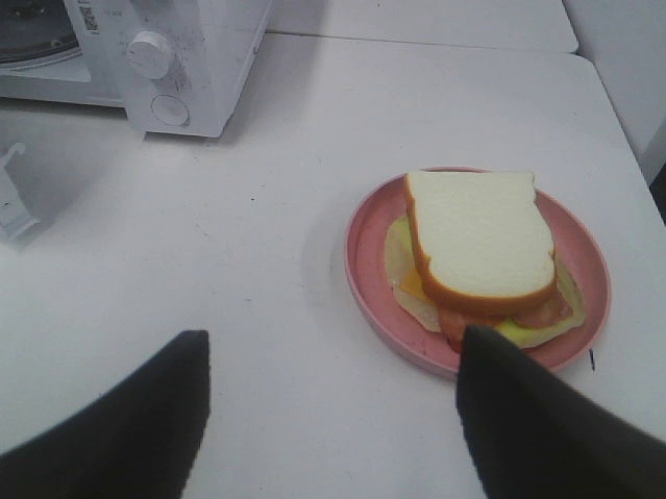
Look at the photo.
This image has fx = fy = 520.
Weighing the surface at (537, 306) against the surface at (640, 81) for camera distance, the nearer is the surface at (537, 306).
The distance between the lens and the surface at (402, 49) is 67.2 centimeters.
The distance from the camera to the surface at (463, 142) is 55.6 centimeters.
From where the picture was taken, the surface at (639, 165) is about 55.0 centimeters away.
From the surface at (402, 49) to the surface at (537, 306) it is 42.2 centimeters.
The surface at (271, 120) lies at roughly 56.9 centimeters from the camera.
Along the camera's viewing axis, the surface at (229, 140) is 54.5 centimeters out.
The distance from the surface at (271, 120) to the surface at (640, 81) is 39.5 centimeters.
